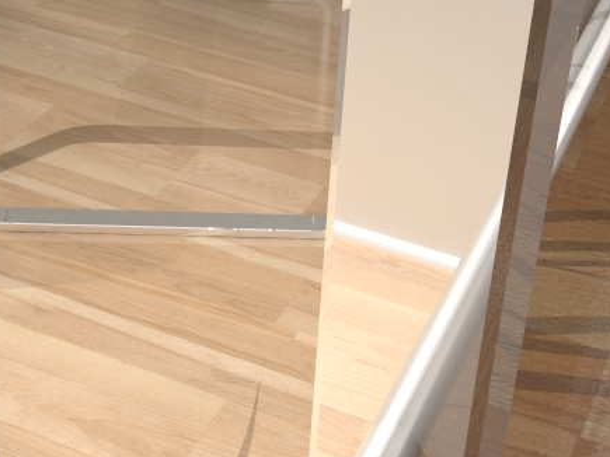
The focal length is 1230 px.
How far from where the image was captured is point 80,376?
1.04 metres

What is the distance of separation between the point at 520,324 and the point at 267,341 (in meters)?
0.86

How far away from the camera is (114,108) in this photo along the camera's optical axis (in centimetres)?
136

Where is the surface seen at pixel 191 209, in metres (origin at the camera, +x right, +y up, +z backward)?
(-0.11, 0.02, -1.22)

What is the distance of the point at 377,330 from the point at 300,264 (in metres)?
0.96

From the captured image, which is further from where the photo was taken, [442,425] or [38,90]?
[38,90]

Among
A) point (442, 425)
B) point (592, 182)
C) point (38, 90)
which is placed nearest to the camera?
point (442, 425)

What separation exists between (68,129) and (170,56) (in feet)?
0.62

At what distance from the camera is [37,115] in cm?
134

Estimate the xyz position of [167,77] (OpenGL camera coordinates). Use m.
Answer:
(-0.16, 0.17, -1.42)

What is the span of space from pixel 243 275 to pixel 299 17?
0.52 m

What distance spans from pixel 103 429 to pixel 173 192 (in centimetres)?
31

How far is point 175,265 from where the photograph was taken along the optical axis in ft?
3.77

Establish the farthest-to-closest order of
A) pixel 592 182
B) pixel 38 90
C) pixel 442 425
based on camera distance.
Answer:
pixel 38 90 → pixel 592 182 → pixel 442 425

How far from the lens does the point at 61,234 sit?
118 cm

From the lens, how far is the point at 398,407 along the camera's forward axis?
0.21 m

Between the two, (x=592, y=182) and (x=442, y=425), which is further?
(x=592, y=182)

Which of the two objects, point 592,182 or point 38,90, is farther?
point 38,90

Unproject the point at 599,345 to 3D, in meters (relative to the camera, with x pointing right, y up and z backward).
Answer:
(0.10, -0.04, -0.41)

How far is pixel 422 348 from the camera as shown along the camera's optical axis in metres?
0.20

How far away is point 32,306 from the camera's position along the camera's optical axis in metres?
1.10

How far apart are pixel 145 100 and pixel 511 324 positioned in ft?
3.93

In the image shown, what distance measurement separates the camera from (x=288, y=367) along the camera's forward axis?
1.05 m
